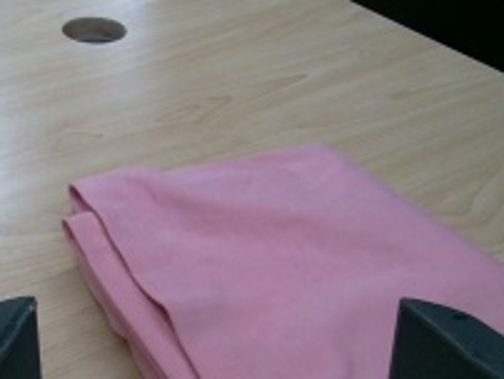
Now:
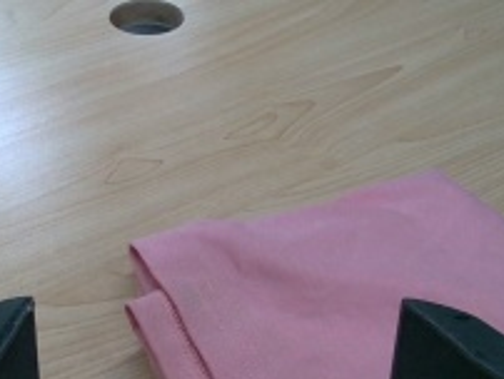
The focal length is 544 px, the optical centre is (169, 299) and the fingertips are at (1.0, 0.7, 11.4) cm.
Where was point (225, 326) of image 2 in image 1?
[141, 237]
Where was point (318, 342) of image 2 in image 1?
[215, 251]
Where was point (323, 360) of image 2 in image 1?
[217, 262]
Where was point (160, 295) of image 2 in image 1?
[91, 214]
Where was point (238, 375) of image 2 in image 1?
[149, 267]
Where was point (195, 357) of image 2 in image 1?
[116, 255]
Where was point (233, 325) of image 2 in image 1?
[148, 236]
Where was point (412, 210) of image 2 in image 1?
[300, 169]
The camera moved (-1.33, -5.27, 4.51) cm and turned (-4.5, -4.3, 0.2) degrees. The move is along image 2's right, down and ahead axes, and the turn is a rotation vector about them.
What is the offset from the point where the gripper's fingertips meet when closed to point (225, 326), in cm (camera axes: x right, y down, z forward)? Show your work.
Same point in image 1: (141, 237)
Lens distortion: small
Corrected for the turn = (141, 237) rotated by (4.5, 4.3, -0.2) degrees = (181, 193)
Shift in y = 193 - 326 = -133 px
Pixels from centre = 193 - 299 = -106 px
Depth = (focal length * move down - pixels from centre * move ahead) / shift = (544 * (-5.27) - (-106) * 4.51) / (-133) = (-2866.88 - (-478.06)) / (-133) = -2388.82 / (-133) = 18.0 cm
Right of the camera = (x - centre x) * depth / focal length = (225 - 169) * 18.0 / 544 = 1.9 cm
Down from the camera = (y - centre y) * depth / focal length = (326 - 299) * 18.0 / 544 = 0.9 cm
From the fingertips = (right, down, depth) - fingertips = (1.9, 0.9, 18.0) - (1.0, 0.7, 11.4) = (0.9, 0.2, 6.6) cm
Between the fingers? no
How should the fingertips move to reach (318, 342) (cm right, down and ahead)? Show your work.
Same point in image 1: (215, 251)
Lens distortion: small
Corrected for the turn = (215, 251) rotated by (4.5, 4.3, -0.2) degrees = (257, 207)
Shift in y = 207 - 342 = -135 px
Pixels from centre = 207 - 299 = -92 px
Depth = (focal length * move down - pixels from centre * move ahead) / shift = (544 * (-5.27) - (-92) * 4.51) / (-135) = (-2866.88 - (-414.92)) / (-135) = -2451.96 / (-135) = 18.2 cm
Right of the camera = (x - centre x) * depth / focal length = (318 - 169) * 18.2 / 544 = 5.0 cm
Down from the camera = (y - centre y) * depth / focal length = (342 - 299) * 18.2 / 544 = 1.4 cm
From the fingertips = (right, down, depth) - fingertips = (5.0, 1.4, 18.2) - (1.0, 0.7, 11.4) = (4.0, 0.7, 6.8) cm
Between the fingers? no
